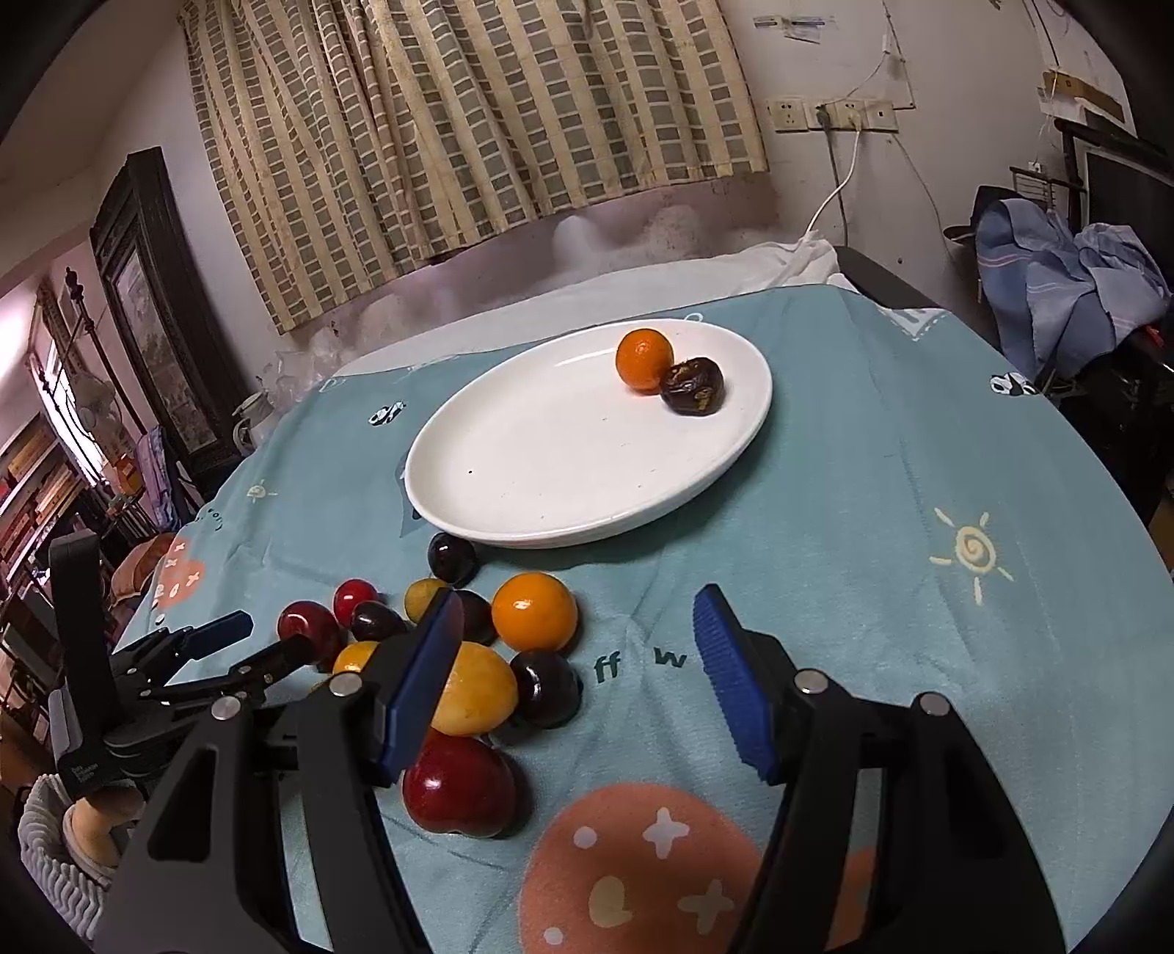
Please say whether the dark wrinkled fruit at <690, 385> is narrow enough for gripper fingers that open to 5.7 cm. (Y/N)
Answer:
Y.
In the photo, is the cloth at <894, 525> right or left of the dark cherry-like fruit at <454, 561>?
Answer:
Right.
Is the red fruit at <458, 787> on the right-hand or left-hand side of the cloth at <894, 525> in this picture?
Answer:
Left.
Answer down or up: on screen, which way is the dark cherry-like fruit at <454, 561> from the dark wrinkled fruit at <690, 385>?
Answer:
Down.
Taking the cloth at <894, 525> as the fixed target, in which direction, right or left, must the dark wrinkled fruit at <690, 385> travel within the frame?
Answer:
Right.
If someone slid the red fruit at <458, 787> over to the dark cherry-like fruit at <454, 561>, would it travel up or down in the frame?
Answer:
Up.
